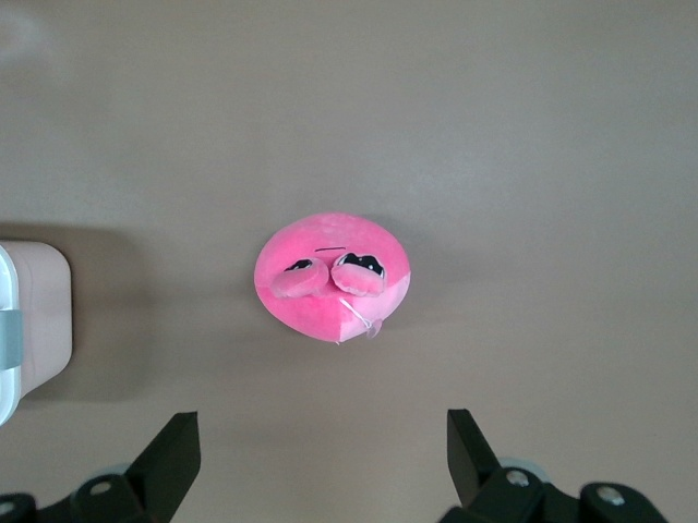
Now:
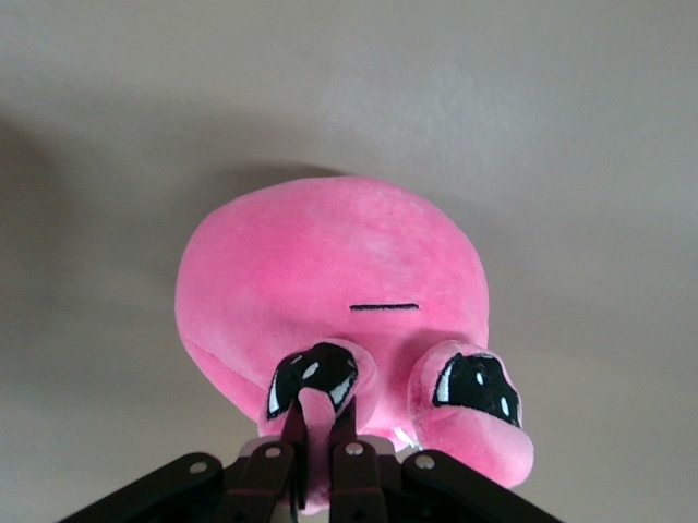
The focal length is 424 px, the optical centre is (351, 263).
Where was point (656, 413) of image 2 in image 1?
[550, 302]
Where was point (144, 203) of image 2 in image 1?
[192, 255]
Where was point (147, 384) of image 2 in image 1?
[215, 366]
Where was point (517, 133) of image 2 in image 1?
[376, 157]
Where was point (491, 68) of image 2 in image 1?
[349, 129]
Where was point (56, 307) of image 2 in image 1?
[157, 329]
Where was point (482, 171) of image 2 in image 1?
[365, 182]
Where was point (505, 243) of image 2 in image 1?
[395, 218]
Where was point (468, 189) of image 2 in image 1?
[361, 194]
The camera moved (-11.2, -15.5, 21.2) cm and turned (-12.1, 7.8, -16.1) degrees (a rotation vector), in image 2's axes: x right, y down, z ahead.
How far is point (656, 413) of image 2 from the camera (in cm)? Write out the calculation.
Match in image 1: (550, 302)
Lens distortion: small
Without the rotation = (550, 302) rotated by (12.1, -7.8, 16.1) degrees = (477, 256)
Parallax in x = 477 - 656 = -179 px
Pixels from centre = 477 - 351 = 126 px
Depth = (focal length * move right - pixels from centre * move ahead) / parallax = (424 * (-11.2) - 126 * 21.2) / (-179) = (-4748.8 - 2671.2) / (-179) = -7420 / (-179) = 41.5 cm
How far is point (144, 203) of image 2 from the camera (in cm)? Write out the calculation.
Match in image 1: (192, 255)
Lens distortion: small
Without the rotation = (192, 255) rotated by (12.1, -7.8, 16.1) degrees = (138, 103)
Parallax in y = 103 - 203 = -100 px
Pixels from centre = 103 - 263 = -160 px
Depth = (focal length * move down - pixels from centre * move ahead) / parallax = (424 * (-15.5) - (-160) * 21.2) / (-100) = (-6572 - (-3392)) / (-100) = -3180 / (-100) = 31.8 cm
